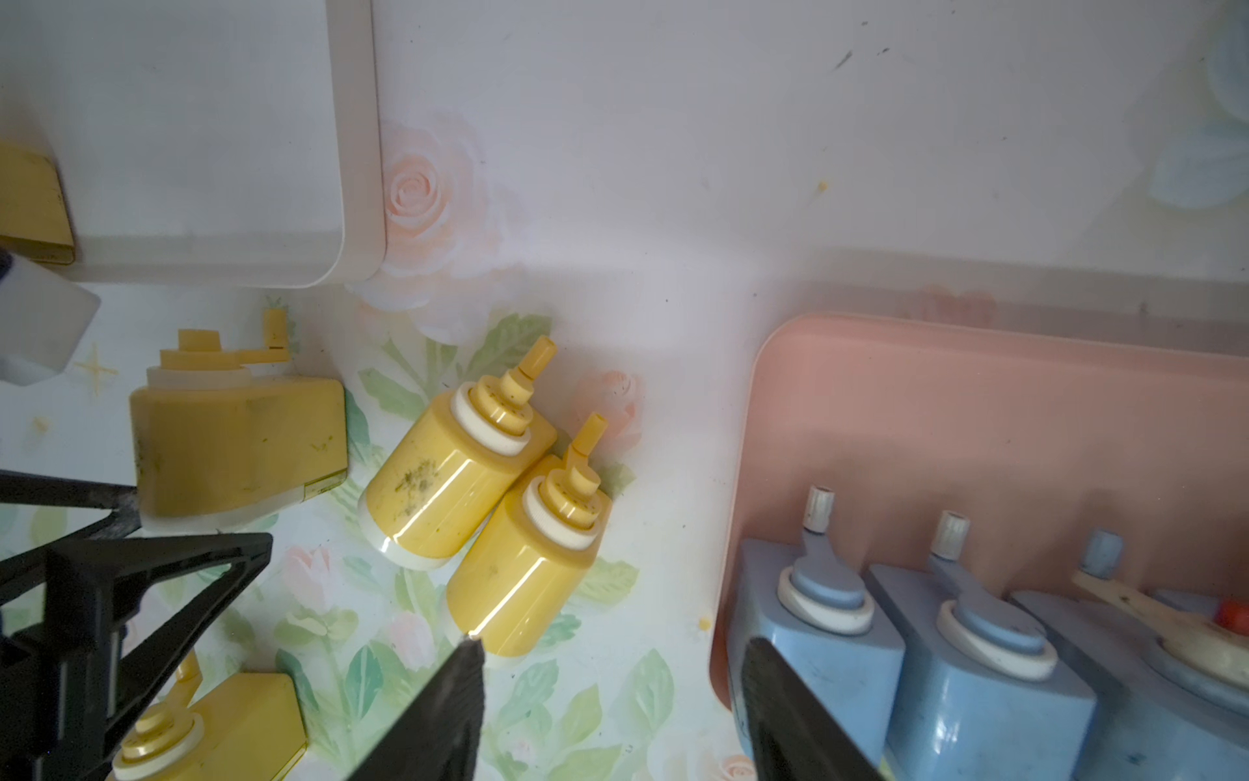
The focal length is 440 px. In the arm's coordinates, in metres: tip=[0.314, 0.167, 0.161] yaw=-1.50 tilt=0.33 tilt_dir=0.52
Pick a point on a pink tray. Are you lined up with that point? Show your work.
Pink tray: at (1056, 437)
Going straight down, the gripper lands at: (655, 457)
Gap right in the picture ≈ 0.192 m
Gap up in the picture ≈ 0.019 m
Picture right, in the arm's axes = (cos(yaw), sin(yaw)) = (cos(-1.50), sin(-1.50)) = (0.071, -0.997)
Picture up, in the arm's axes = (-sin(yaw), cos(yaw)) = (0.997, 0.071)
Move = gap right × picture right + gap up × picture up = 0.192 × (0.071, -0.997) + 0.019 × (0.997, 0.071) = (0.033, -0.190) m
Target = tip + move = (0.314, 0.167) + (0.033, -0.190) = (0.347, -0.023) m
Distance to move = √(0.033² + (-0.190)²) = 0.193 m
Lined up (within 0.02 m)? 0.193 ≥ 0.02, so no
